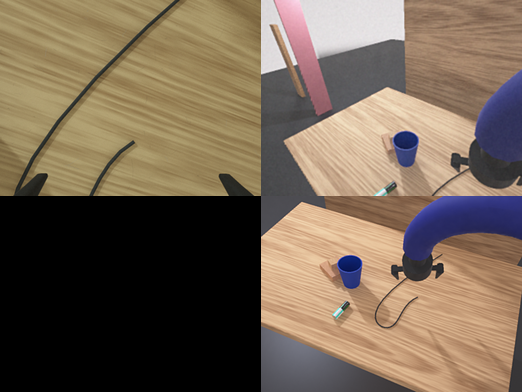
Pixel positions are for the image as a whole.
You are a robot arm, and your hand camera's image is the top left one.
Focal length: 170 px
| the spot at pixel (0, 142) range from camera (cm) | 18.1 |
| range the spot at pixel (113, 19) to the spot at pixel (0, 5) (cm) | 12.4 |
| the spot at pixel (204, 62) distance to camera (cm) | 21.0 |
